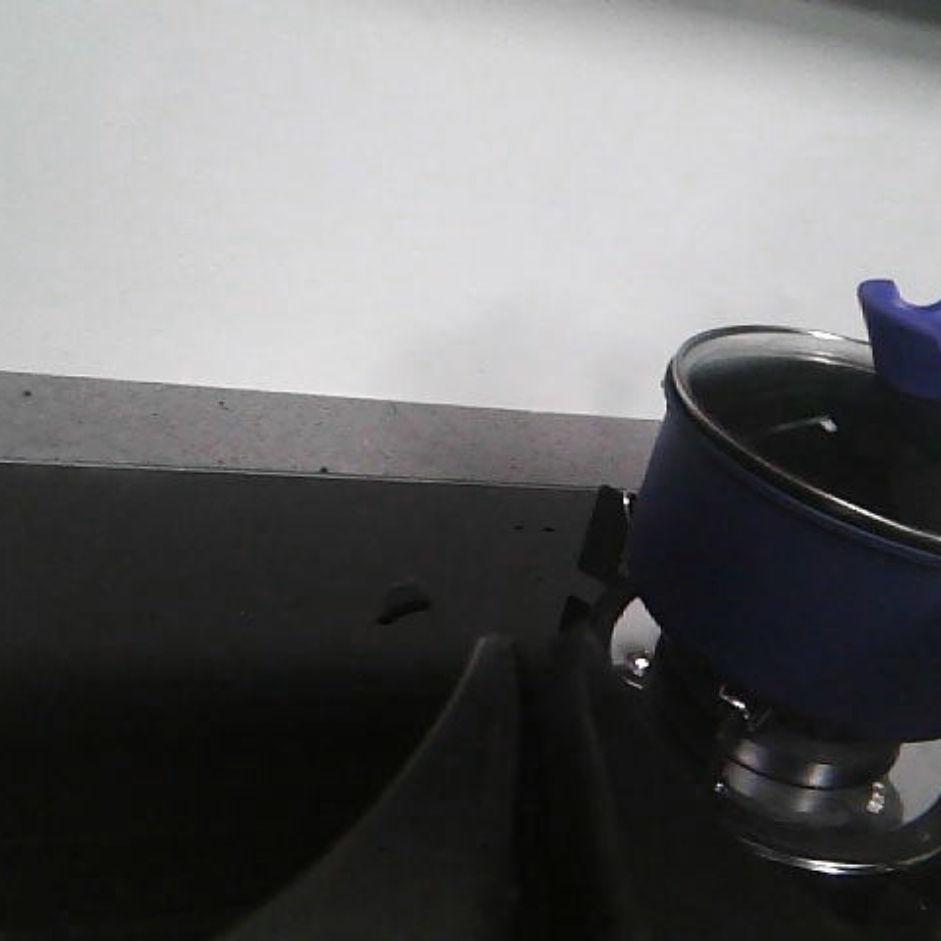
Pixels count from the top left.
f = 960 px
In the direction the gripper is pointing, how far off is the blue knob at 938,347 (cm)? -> 20.8
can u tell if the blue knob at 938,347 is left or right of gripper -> right
